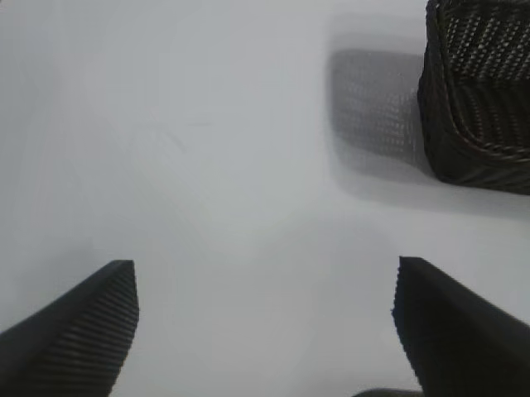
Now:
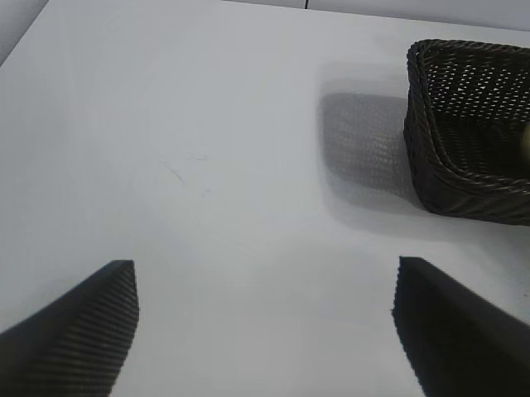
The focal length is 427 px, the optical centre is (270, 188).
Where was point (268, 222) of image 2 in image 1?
[272, 191]
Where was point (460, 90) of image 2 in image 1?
[480, 47]
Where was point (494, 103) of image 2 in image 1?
[517, 62]
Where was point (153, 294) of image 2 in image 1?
[153, 266]
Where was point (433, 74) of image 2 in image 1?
[453, 28]
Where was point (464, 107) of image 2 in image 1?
[484, 66]
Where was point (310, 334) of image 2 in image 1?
[313, 309]
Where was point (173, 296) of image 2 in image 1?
[174, 269]
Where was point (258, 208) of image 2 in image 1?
[262, 177]
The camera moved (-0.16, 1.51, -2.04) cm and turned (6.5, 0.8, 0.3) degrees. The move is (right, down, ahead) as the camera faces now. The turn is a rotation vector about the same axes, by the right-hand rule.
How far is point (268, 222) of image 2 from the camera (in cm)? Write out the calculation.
In image 1: (272, 191)
Lens distortion: small
With the camera's turn undone = (272, 191) rotated by (-6.5, -0.8, -0.3) degrees = (266, 240)
Parallax in y = 240 - 222 = 18 px
Pixels from centre = 240 - 188 = 52 px
Depth = (focal length * move down - pixels from centre * move ahead) / parallax = (427 * 1.51 - 52 * (-2.04)) / 18 = (644.77 - (-106.08)) / 18 = 750.85 / 18 = 41.7 cm
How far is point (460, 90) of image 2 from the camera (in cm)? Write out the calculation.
In image 1: (480, 47)
Lens distortion: small
With the camera's turn undone = (480, 47) rotated by (-6.5, -0.8, -0.3) degrees = (466, 99)
Parallax in y = 99 - 90 = 9 px, too small to triangulate
Depth: about 49.2 cm
